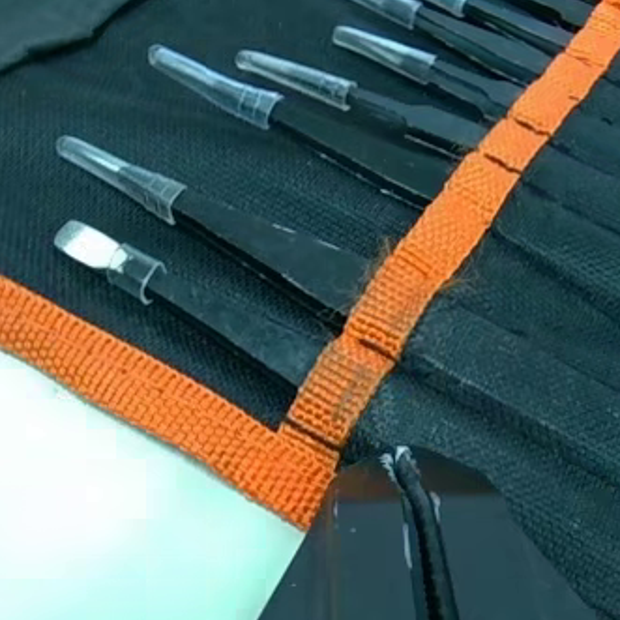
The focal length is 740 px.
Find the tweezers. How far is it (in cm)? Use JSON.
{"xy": [398, 171], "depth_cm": 13.5}
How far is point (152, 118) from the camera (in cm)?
13.6
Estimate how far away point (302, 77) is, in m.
0.144
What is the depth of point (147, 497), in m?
0.104
